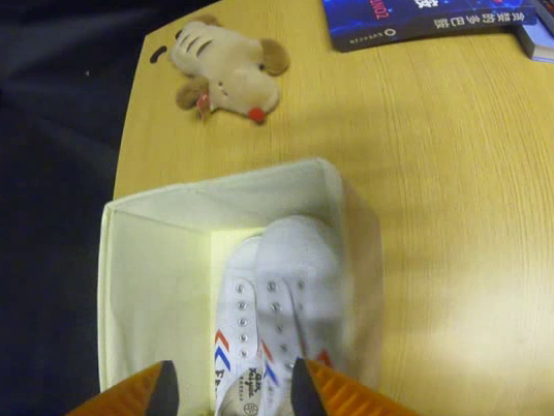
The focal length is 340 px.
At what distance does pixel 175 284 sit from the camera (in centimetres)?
33.6

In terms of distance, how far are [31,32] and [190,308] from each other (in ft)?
2.782

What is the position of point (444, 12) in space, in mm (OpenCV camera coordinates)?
(199, -257, 288)

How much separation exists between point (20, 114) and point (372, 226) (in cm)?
94.1

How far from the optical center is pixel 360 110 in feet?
1.220

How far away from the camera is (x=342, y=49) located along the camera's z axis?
1.278 ft

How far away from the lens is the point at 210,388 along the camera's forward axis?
345 mm

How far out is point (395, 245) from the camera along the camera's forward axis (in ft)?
1.049

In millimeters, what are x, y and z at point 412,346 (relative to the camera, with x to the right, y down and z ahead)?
(136, 148, 284)

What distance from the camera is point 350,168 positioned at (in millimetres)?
361

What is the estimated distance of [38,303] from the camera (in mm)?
684

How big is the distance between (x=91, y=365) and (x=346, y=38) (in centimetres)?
104.8

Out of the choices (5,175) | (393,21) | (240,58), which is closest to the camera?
(393,21)

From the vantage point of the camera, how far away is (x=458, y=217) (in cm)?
29.6

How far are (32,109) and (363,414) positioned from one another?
3.429ft

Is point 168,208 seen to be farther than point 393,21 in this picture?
No

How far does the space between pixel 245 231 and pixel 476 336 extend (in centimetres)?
27.5

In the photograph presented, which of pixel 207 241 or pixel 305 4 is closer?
pixel 207 241

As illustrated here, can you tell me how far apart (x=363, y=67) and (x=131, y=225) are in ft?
1.116

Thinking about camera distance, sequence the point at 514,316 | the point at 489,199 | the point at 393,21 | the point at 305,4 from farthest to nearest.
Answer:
the point at 305,4 → the point at 393,21 → the point at 489,199 → the point at 514,316

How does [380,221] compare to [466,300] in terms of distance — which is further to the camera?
[380,221]

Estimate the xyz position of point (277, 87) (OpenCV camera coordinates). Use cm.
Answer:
(0.4, -17.7, 40.9)

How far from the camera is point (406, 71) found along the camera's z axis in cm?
35.4
